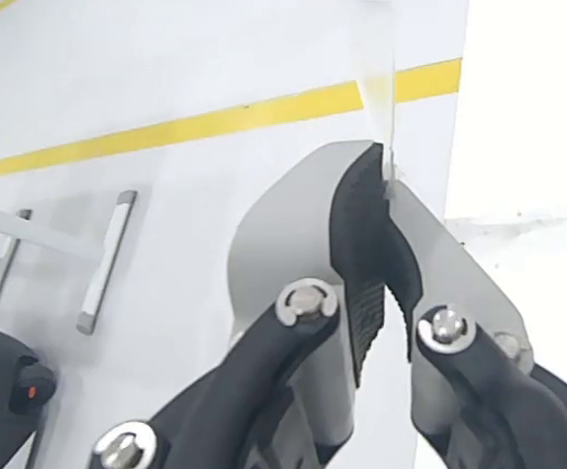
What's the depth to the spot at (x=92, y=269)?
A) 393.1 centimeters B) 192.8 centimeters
B)
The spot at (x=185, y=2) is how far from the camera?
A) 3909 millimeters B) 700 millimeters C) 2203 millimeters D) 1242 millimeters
C)
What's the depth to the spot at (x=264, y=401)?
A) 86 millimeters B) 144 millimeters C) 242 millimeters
A)
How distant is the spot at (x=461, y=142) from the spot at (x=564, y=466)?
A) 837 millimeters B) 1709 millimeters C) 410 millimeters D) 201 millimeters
C)
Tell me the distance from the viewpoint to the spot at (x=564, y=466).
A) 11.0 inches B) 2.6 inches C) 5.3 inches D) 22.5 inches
B)
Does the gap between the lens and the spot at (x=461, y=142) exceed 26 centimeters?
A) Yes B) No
A)
